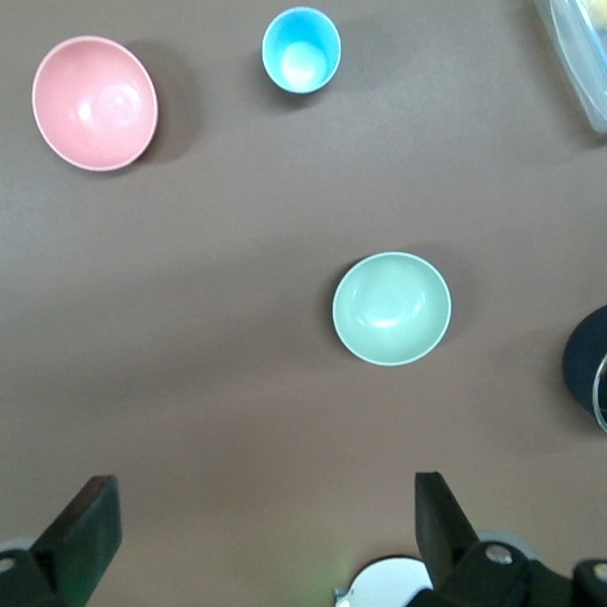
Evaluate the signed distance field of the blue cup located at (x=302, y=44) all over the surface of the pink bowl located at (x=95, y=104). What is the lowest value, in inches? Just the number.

5

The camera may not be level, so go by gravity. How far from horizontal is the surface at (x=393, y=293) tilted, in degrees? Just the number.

3

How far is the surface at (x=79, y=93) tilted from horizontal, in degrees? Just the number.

25

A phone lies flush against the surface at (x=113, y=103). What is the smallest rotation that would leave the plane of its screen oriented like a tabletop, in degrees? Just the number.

4

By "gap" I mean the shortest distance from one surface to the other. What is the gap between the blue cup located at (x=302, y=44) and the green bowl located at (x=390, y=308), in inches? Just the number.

8

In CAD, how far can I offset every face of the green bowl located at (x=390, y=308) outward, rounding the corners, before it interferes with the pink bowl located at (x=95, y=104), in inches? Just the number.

11

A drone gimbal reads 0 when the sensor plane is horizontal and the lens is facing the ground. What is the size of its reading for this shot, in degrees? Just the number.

15

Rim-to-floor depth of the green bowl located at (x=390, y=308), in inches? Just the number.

2

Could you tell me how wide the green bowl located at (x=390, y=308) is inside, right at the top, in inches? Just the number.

5

